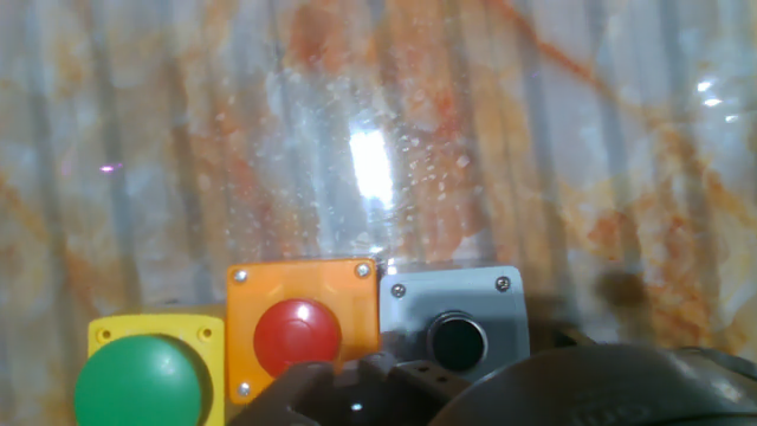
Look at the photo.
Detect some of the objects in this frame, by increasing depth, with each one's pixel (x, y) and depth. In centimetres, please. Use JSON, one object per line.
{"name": "yellow box with green button", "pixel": [142, 369], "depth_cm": 25.5}
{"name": "gray box with black button", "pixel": [472, 322], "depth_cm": 25.9}
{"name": "orange box with red button", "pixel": [282, 315], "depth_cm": 25.9}

